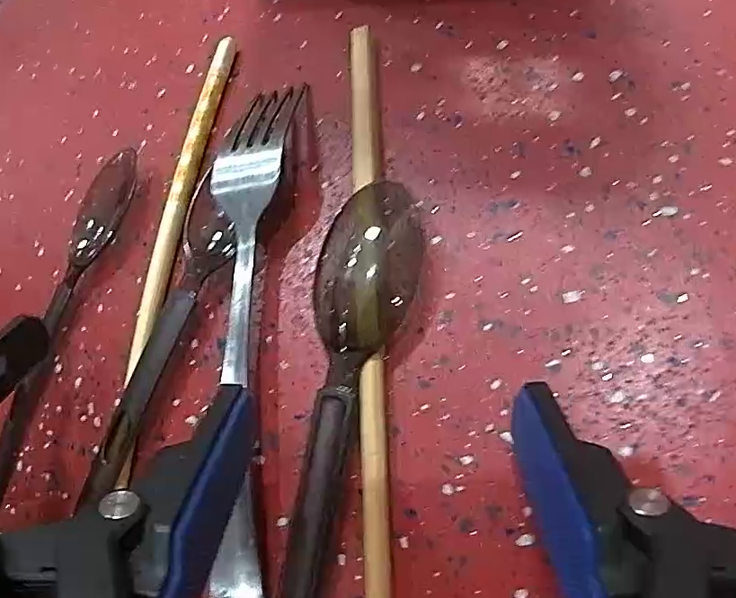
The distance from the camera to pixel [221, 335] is seven inches.
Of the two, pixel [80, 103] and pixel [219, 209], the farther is pixel [80, 103].
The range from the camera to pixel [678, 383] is five inches.
